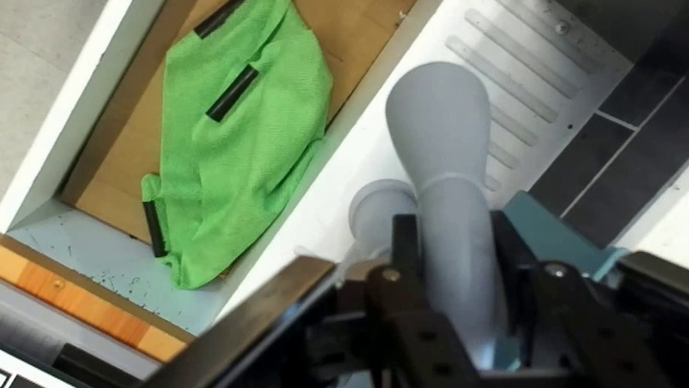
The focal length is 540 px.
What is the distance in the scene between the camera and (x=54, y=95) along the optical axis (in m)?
0.911

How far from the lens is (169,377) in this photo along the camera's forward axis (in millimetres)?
92

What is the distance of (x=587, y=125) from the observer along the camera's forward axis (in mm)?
323

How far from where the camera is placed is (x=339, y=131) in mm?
372

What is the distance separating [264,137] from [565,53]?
0.198 m

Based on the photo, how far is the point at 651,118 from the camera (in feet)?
0.896

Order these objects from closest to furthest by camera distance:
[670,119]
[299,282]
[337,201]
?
[299,282] → [670,119] → [337,201]

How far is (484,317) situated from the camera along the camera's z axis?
0.428ft

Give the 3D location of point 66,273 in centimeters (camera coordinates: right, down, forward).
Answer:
(-18.8, 5.4, 37.6)

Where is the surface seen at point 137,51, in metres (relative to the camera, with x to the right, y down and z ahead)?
(-0.150, -0.104, 0.401)

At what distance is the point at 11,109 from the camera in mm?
924

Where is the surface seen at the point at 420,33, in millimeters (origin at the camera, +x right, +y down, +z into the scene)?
(44, -92, 311)

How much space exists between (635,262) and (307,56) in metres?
0.270

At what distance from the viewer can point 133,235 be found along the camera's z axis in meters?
0.455

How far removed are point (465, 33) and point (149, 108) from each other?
241mm

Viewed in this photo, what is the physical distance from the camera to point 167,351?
0.390m

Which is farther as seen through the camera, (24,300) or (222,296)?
(222,296)

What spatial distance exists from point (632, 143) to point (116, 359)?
0.348 meters

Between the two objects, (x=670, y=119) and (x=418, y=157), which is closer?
(x=418, y=157)

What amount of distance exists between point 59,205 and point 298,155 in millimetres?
194

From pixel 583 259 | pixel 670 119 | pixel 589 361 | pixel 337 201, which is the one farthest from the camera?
pixel 337 201

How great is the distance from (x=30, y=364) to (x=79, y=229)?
0.364ft
